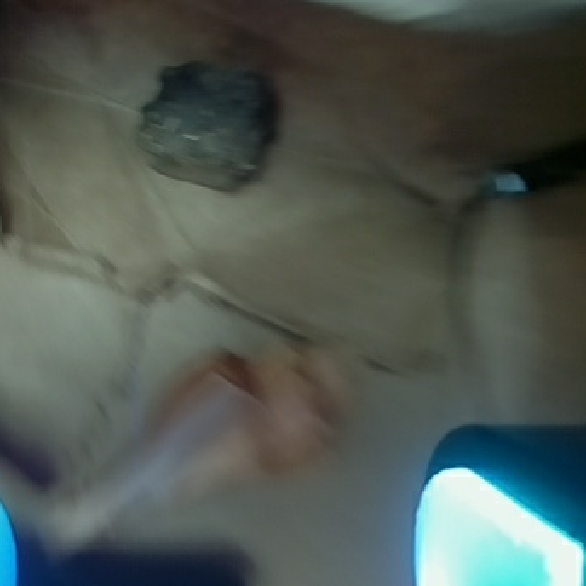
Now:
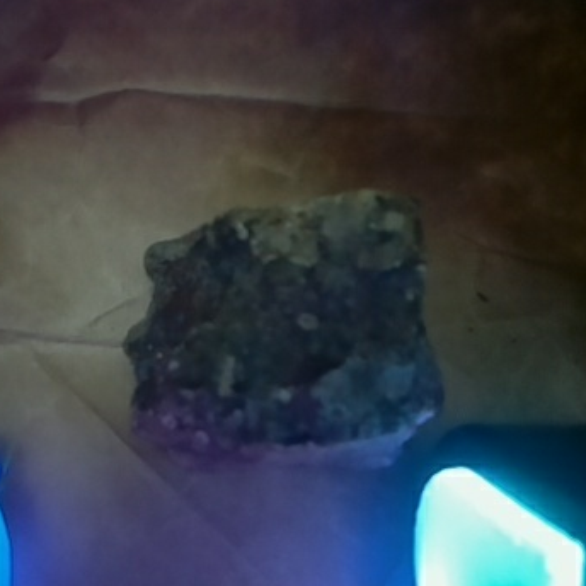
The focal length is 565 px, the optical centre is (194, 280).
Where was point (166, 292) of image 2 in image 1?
[163, 90]
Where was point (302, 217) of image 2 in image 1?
[220, 72]
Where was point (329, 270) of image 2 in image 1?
[222, 95]
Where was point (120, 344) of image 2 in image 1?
[139, 110]
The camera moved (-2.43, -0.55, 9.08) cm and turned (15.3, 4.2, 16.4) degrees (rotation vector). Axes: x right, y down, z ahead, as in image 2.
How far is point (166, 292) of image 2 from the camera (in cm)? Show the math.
Same point in image 1: (163, 90)
Lens distortion: small
Without the rotation = (163, 90) rotated by (-15.3, -4.2, -16.4) degrees = (95, 266)
Parallax in x = 95 - 166 = -71 px
Pixels from centre = 95 - 194 = -99 px
Depth = (focal length · move right - pixels from centre · move ahead) / parallax = (565 · (-2.43) - (-99) · 9.08) / (-71) = (-1372.95 - (-898.92)) / (-71) = -474.03 / (-71) = 6.7 cm
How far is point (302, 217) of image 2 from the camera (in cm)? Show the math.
Same point in image 1: (220, 72)
Lens distortion: small
Without the rotation = (220, 72) rotated by (-15.3, -4.2, -16.4) degrees = (143, 236)
Parallax in x = 143 - 302 = -159 px
Pixels from centre = 143 - 194 = -51 px
Depth = (focal length · move right - pixels from centre · move ahead) / parallax = (565 · (-2.43) - (-51) · 9.08) / (-159) = (-1372.95 - (-463.08)) / (-159) = -909.87 / (-159) = 5.7 cm
